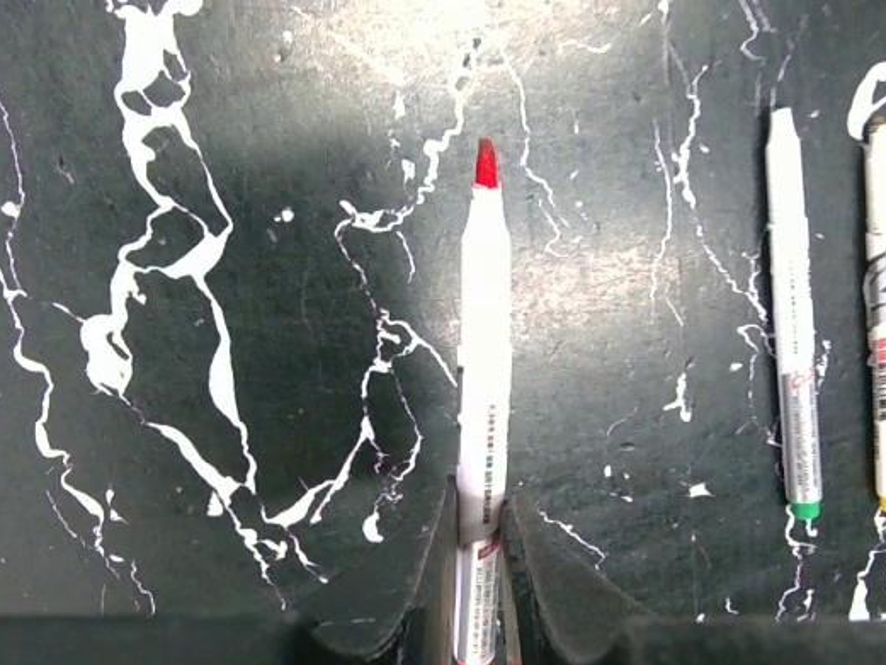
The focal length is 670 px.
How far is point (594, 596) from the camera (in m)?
0.09
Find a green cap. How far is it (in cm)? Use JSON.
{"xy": [806, 511], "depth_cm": 21.9}
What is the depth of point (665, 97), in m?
0.17
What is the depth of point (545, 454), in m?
0.20
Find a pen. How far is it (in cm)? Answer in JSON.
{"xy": [791, 289], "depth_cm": 18.9}
